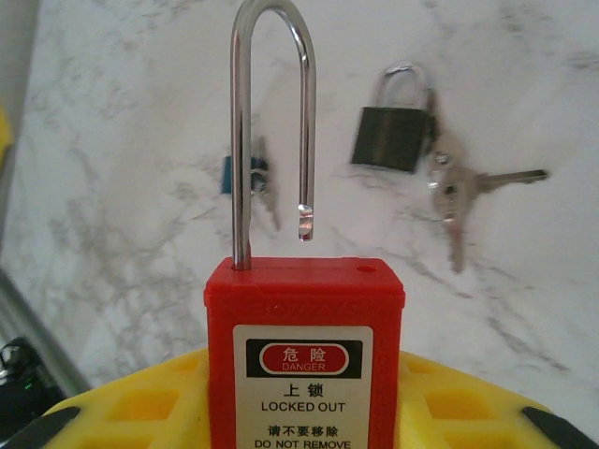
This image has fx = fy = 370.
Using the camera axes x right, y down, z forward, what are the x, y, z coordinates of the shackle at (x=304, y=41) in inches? (0.0, -1.7, 3.4)
